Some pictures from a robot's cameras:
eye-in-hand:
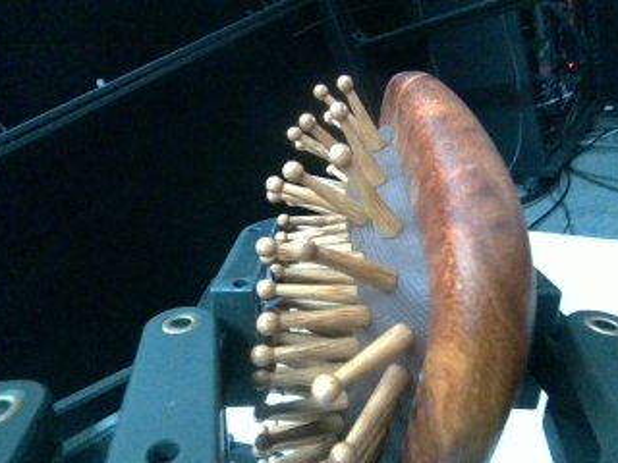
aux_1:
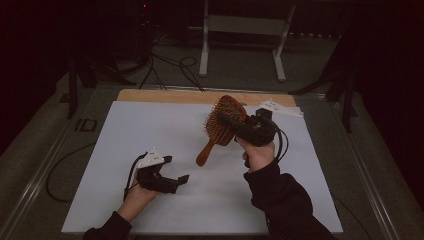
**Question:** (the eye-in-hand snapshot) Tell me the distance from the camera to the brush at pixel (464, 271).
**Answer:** 6.2 centimeters.

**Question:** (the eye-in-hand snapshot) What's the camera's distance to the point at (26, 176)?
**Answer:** 95.0 centimeters.

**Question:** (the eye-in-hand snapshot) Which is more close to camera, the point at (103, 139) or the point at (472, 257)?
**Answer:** The point at (472, 257).

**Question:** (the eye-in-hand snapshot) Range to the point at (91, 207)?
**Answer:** 104.6 centimeters.

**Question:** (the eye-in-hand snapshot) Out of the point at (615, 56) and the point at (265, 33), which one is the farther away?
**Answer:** The point at (615, 56).

